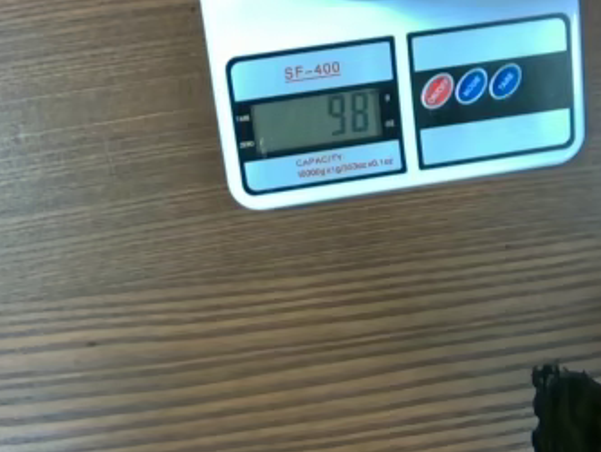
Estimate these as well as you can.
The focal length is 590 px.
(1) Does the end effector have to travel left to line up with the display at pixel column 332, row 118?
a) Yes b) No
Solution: b
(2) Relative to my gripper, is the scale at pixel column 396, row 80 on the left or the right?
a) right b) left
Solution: a
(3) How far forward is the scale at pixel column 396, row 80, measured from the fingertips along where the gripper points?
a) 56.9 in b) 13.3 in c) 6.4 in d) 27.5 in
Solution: c
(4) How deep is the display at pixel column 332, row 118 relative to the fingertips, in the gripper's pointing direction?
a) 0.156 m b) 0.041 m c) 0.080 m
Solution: a
